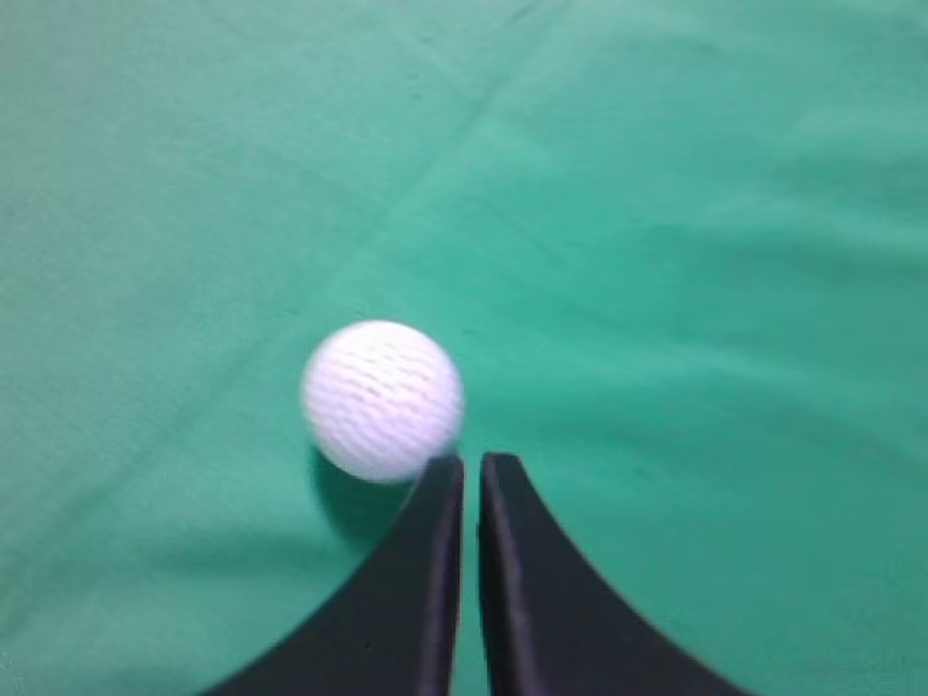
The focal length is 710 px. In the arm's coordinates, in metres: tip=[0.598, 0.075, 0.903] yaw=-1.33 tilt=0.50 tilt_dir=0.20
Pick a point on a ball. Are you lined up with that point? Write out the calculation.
Ball: at (384, 399)
Where the gripper would land: (465, 470)
Offset right in the picture ≈ -0.020 m
Offset up in the picture ≈ 0.019 m
Picture right, in the arm's axes = (cos(yaw), sin(yaw)) = (cos(-1.33), sin(-1.33)) = (0.238, -0.971)
Picture up, in the arm's axes = (-sin(yaw), cos(yaw)) = (0.971, 0.238)
Move = offset right × picture right + offset up × picture up = -0.020 × (0.238, -0.971) + 0.019 × (0.971, 0.238) = (0.014, 0.024) m
Goal = tip + move = (0.598, 0.075) + (0.014, 0.024) = (0.612, 0.099) m
Distance to move = √(0.014² + 0.024²) = 0.028 m
Lined up (within 0.02 m)? 0.028 ≥ 0.02, so no
